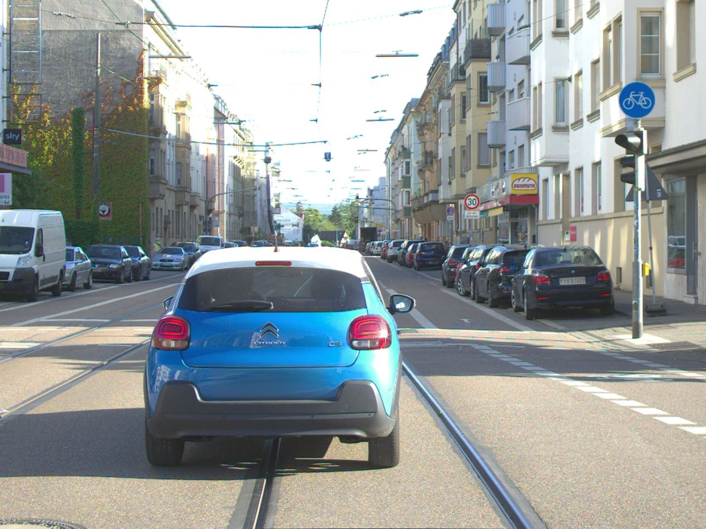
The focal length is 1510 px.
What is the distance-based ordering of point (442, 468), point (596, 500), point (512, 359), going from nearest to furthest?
point (596, 500) < point (442, 468) < point (512, 359)

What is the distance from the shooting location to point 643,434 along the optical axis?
40.3ft

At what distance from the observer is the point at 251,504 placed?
9.20 metres

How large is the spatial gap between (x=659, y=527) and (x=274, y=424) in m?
2.42

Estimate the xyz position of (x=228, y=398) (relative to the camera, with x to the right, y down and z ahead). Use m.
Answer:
(-0.74, 0.79, 9.03)

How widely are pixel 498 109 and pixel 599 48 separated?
30.3 m

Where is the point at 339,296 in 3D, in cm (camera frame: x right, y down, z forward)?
(-8, 20, 954)

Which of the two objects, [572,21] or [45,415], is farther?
[572,21]

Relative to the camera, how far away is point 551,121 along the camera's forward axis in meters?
53.3

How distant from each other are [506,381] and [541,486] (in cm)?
733

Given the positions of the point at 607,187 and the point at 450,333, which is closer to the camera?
the point at 450,333

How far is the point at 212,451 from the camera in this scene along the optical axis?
30.5 feet

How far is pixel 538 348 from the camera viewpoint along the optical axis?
22.4m

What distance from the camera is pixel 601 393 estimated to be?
15707 mm

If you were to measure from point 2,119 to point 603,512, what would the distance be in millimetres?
46461

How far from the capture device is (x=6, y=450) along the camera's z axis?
11331mm

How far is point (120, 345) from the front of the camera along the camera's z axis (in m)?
22.6

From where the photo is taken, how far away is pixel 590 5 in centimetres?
5008

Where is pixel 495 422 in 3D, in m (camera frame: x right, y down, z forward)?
(1.24, 1.36, 13.08)

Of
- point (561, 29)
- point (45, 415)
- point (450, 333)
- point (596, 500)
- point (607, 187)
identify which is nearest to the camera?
point (596, 500)

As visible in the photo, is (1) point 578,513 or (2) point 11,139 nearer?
(1) point 578,513

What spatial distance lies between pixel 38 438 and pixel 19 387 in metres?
4.41

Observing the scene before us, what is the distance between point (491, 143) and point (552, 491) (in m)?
69.3
